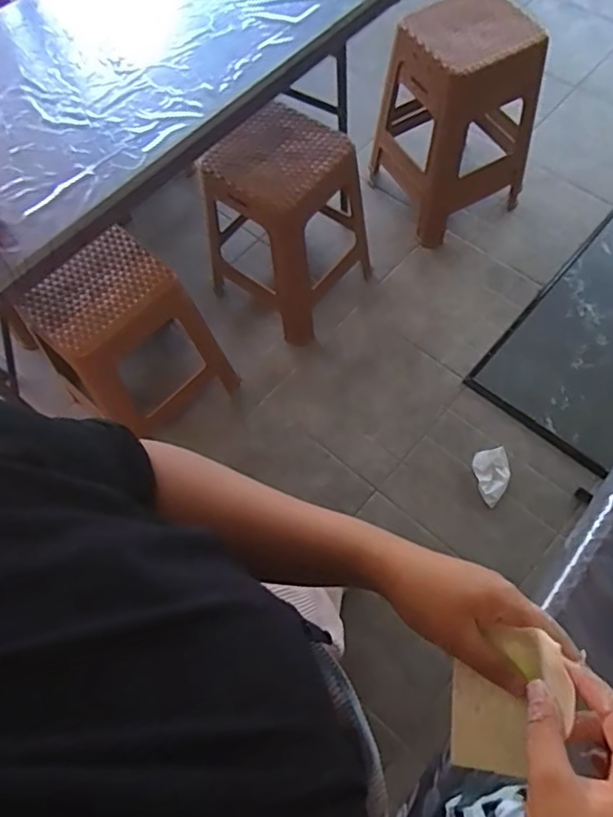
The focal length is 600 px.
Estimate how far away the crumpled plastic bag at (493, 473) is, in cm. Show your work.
Edges: (478, 451), (495, 507)
True span ≈ 14.5 cm
Span in pixels = √((495 - 478)² + (507 - 451)²) = 59 px
Depth = focal length × true span / span in pixels = 600 × 14.5 / 59 = 147.5 cm
